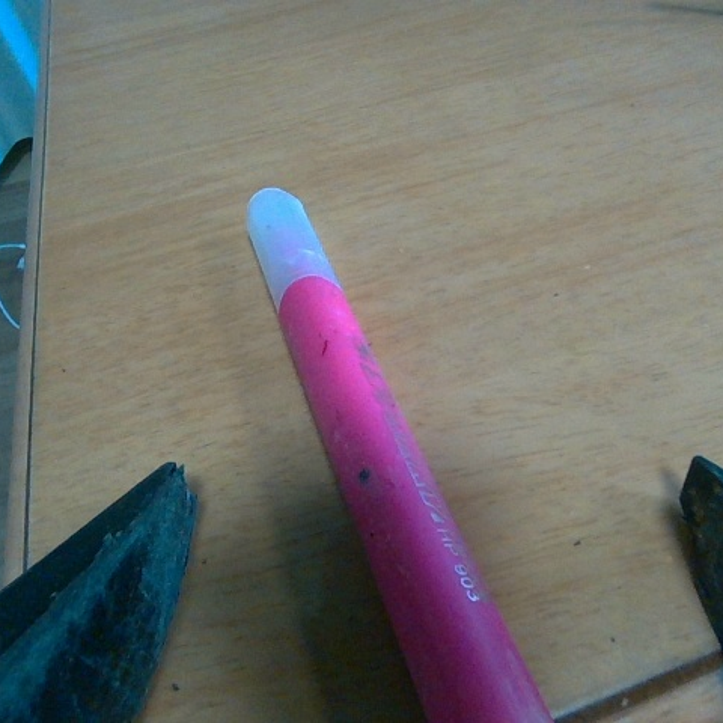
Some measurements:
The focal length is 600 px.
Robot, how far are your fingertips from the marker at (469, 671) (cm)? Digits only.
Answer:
3.1
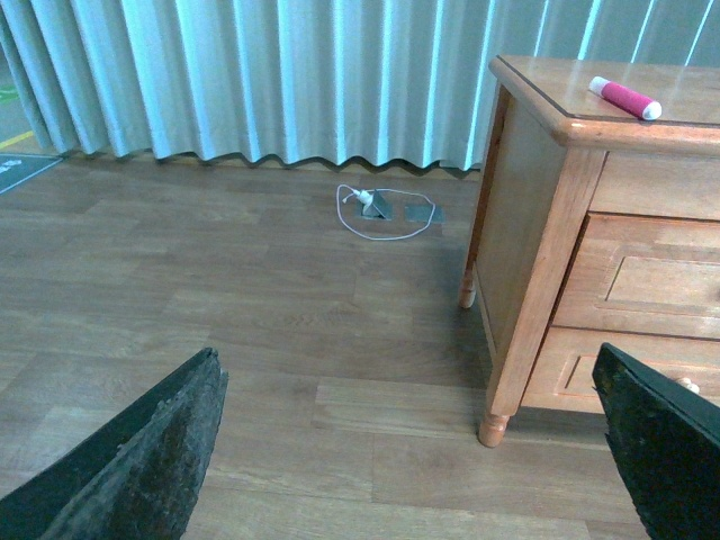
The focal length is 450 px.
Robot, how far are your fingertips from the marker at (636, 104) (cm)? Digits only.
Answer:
42.7
